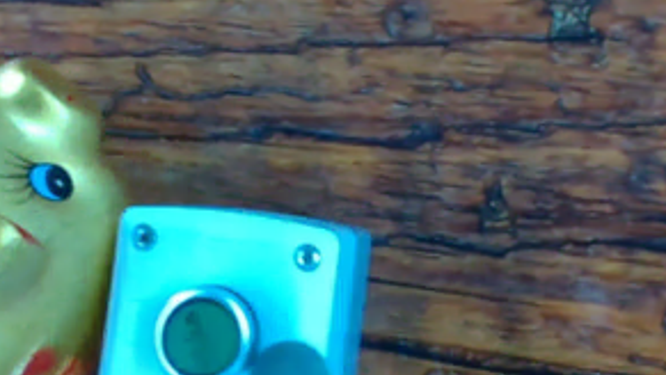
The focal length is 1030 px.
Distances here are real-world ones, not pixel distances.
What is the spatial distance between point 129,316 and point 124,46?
0.127 m

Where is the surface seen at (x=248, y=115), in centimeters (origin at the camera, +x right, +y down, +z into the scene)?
(-3.2, -2.8, 39.4)

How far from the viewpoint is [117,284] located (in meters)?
0.324

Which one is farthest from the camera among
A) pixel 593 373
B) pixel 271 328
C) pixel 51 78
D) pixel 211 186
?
pixel 211 186

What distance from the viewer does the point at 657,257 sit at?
366mm

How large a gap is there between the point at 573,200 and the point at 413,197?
5.8 cm

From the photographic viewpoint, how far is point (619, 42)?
37.2 cm

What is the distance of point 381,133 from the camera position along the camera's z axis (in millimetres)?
385

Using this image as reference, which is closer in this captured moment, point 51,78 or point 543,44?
point 51,78

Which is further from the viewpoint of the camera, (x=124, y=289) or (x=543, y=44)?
(x=543, y=44)

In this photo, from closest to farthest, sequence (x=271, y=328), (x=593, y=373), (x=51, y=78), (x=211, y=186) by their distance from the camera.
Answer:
(x=271, y=328) < (x=51, y=78) < (x=593, y=373) < (x=211, y=186)

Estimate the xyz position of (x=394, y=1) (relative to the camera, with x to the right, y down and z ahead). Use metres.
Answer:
(0.023, -0.070, 0.386)

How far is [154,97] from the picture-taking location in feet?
1.317

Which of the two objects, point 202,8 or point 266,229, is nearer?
point 266,229

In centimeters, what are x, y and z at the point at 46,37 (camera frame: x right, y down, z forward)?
(-11.3, -5.9, 41.0)

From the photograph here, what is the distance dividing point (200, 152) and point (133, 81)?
39 millimetres

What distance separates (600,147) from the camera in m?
0.371

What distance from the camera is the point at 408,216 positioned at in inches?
15.07

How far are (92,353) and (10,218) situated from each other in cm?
6.3

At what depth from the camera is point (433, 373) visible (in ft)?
1.245

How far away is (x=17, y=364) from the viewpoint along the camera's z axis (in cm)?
31.0

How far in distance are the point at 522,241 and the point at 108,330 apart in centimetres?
15.0

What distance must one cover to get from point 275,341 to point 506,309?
10.2 cm
